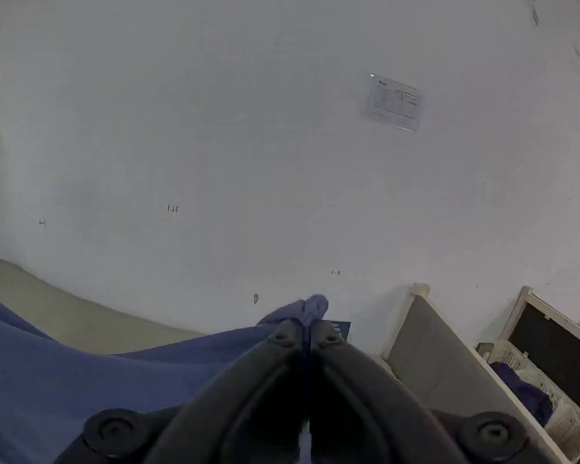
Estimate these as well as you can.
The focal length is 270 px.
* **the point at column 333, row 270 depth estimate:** 0.977 m
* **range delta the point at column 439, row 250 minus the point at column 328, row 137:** 0.160 m
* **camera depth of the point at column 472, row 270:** 1.040 m
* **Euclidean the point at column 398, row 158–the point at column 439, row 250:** 0.427 m
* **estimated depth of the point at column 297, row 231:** 0.921 m
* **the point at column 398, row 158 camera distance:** 0.865 m
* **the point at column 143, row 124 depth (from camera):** 0.765 m
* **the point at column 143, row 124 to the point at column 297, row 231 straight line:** 0.640 m
